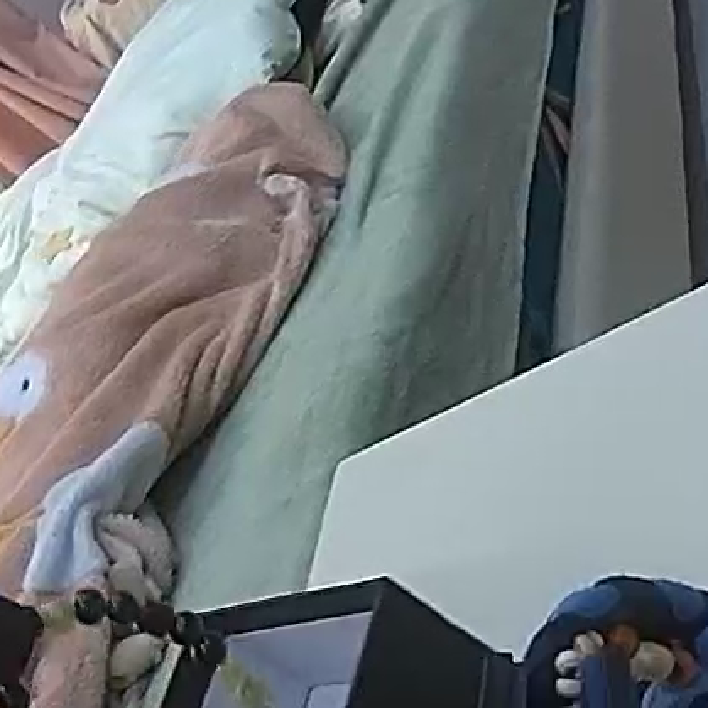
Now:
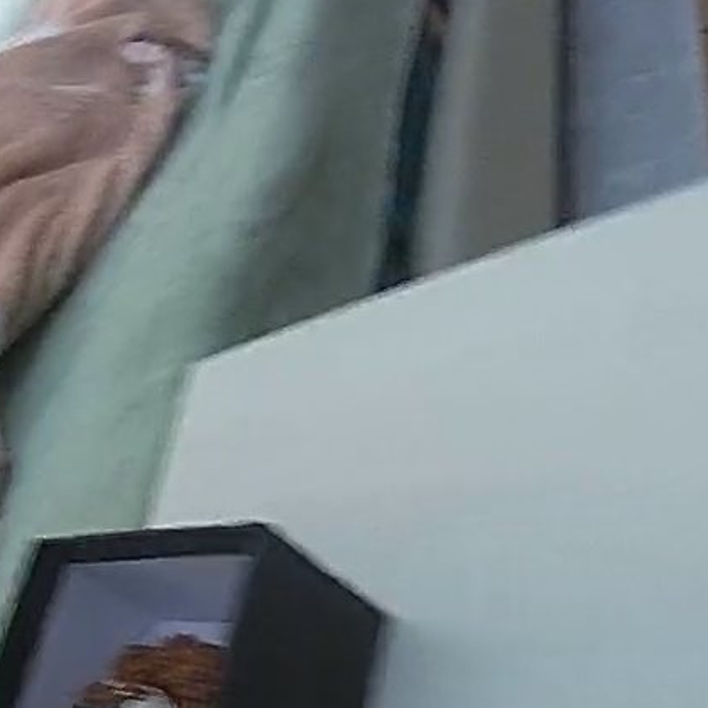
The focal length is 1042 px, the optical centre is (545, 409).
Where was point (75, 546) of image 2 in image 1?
[225, 618]
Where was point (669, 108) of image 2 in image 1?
out of view
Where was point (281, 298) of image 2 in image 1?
[422, 396]
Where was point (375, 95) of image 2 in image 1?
[502, 205]
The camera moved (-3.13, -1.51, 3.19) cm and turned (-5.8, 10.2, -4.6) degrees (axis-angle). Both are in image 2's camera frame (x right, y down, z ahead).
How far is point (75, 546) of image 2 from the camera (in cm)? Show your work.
Match in image 1: (225, 618)
Lens distortion: too large to triangulate
Depth ≈ 29.9 cm
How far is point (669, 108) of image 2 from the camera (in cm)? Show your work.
Match in image 1: out of view, so can't triangulate
Depth ≈ 111.3 cm
